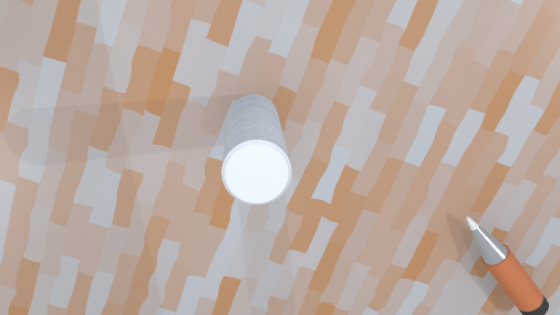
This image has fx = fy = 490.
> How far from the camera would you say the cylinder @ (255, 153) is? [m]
0.188 m
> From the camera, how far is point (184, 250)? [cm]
29.7 cm
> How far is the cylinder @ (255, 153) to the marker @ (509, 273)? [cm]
20.1 cm
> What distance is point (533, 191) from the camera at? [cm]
30.0 cm
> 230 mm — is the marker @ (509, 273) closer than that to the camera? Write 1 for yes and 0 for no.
0
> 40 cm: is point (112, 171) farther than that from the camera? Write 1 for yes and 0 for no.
0
